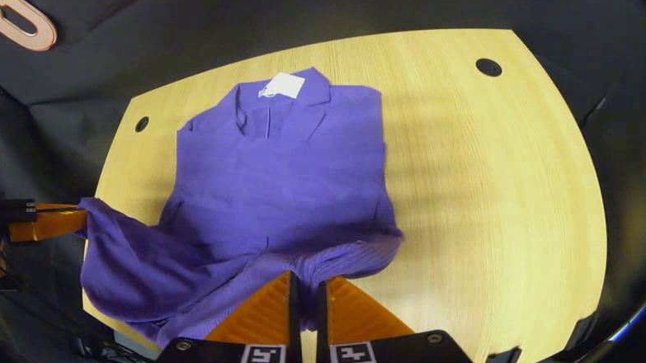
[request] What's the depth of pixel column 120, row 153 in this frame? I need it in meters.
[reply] 0.54 meters.
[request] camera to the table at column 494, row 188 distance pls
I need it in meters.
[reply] 0.32 meters.
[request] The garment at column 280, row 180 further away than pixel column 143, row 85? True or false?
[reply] False.
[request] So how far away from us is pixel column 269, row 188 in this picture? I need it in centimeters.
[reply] 38 centimeters.
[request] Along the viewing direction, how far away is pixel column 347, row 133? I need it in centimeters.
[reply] 40 centimeters.
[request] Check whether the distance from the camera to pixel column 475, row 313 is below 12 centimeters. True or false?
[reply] False.
